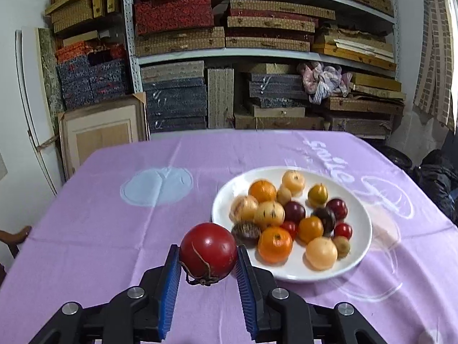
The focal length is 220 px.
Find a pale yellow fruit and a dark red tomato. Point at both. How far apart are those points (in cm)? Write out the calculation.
Pale yellow fruit: pixel (270, 213), depth ≈ 29.5 cm
Dark red tomato: pixel (208, 251), depth ≈ 10.6 cm
Gap in the image plane ≈ 8.5 cm
Depth gap = 29.5 − 10.6 = 18.9 cm
Straight-line distance = √(gap in the image plane² + depth gap²) = √(8.5² + 18.9²) = 20.7 cm
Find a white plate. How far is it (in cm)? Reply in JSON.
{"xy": [362, 231], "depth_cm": 27.7}
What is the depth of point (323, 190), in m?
0.342
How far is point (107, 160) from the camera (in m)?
0.610
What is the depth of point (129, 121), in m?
1.236
